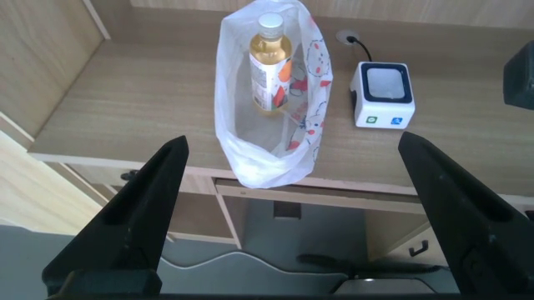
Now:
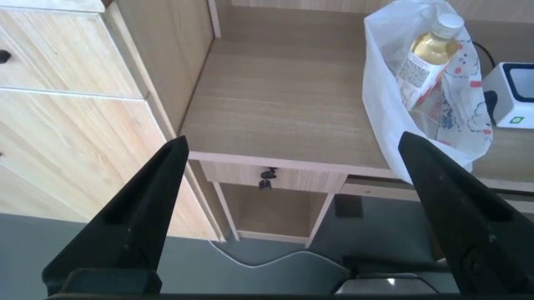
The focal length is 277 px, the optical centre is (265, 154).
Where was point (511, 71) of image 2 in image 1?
[369, 70]
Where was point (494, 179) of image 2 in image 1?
[338, 180]
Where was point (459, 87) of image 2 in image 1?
[314, 86]
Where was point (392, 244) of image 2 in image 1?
[327, 244]
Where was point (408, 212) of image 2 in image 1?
[347, 212]
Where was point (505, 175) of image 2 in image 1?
[351, 175]
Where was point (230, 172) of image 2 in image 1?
[104, 175]
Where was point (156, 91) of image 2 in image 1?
out of view
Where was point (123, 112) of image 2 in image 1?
out of view
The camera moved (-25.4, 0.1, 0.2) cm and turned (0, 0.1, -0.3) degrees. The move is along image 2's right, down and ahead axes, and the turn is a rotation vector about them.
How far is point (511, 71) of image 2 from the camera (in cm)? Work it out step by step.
Match in image 1: (369, 70)
Lens distortion: small
Corrected for the turn = (369, 70) rotated by (0, -0.1, 0.3) degrees = (369, 71)
Disparity in x = 369 - 511 = -142 px
Pixels from centre = 369 - 265 = 104 px
Depth = (focal length * move right - pixels from centre * move ahead) / disparity = (277 * (-25.4) - 104 * 0.2) / (-142) = (-7035.8 - 20.8) / (-142) = -7056.6 / (-142) = 49.7 cm
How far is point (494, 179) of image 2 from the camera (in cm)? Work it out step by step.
Match in image 1: (338, 180)
Lens distortion: small
Corrected for the turn = (338, 180) rotated by (0, -0.1, 0.3) degrees = (337, 180)
Disparity in x = 337 - 494 = -157 px
Pixels from centre = 337 - 265 = 72 px
Depth = (focal length * move right - pixels from centre * move ahead) / disparity = (277 * (-25.4) - 72 * 0.2) / (-157) = (-7035.8 - 14.4) / (-157) = -7050.2 / (-157) = 44.9 cm
